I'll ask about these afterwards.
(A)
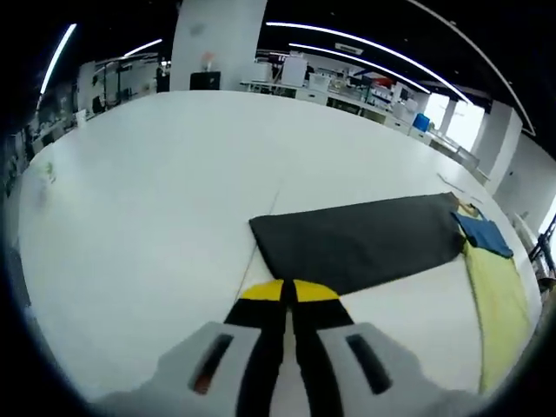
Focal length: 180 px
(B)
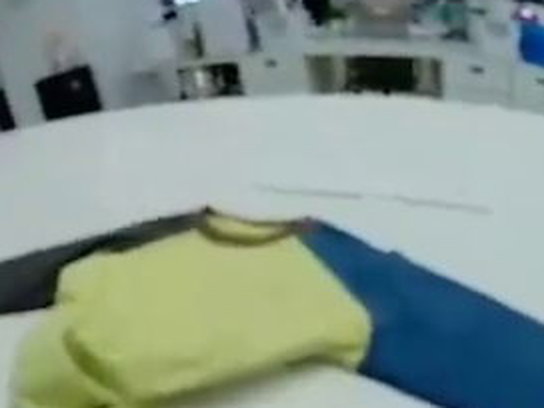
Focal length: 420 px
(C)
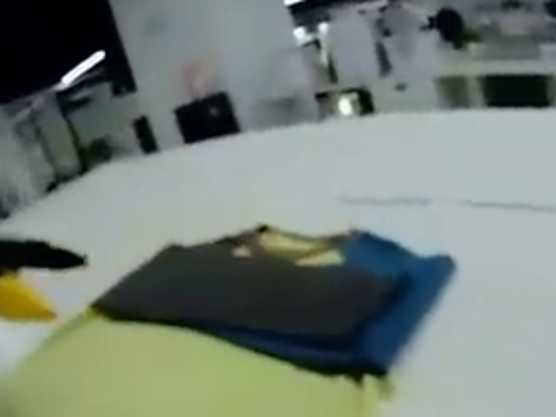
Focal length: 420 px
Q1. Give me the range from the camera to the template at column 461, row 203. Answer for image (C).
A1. 45.2 centimetres.

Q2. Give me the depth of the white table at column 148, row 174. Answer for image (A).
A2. 20.8 centimetres.

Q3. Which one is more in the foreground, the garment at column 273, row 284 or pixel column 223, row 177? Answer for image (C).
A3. The garment at column 273, row 284.

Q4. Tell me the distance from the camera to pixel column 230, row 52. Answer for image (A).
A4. 170.4 centimetres.

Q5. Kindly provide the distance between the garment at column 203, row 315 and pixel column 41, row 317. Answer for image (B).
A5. 17.6 centimetres.

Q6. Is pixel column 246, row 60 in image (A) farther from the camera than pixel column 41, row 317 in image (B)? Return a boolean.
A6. True

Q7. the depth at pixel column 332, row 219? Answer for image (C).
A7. 50.1 centimetres.

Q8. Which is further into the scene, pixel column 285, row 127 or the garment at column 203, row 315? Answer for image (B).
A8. Pixel column 285, row 127.

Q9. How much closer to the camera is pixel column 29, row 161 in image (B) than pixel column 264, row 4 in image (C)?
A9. 221.9 centimetres.

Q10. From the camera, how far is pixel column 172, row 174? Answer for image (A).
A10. 21.7 centimetres.

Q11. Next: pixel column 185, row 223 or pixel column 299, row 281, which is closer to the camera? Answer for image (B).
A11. Pixel column 299, row 281.

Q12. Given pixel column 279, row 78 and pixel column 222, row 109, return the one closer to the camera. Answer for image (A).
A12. Pixel column 222, row 109.

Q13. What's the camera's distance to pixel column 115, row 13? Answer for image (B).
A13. 269.7 centimetres.

